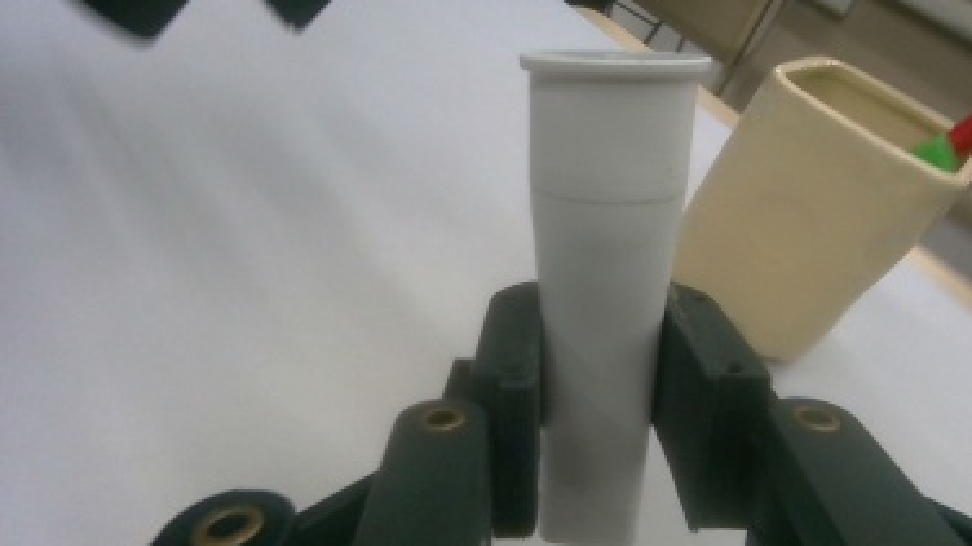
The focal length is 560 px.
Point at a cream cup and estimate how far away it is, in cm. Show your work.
Position in the image: (815, 200)
Opposite edges: (735, 135), (890, 267)
Span in the image = sqrt((890 - 735)^2 + (267 - 135)^2) = 204 px
True span ≈ 7.9 cm
Depth = focal length * true span / span in the image = 560 * 7.9 / 204 = 21.7 cm
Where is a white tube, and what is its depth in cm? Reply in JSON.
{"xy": [603, 239], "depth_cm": 7.8}
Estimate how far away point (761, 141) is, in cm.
21.9
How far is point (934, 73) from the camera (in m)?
1.167
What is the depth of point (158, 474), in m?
0.156
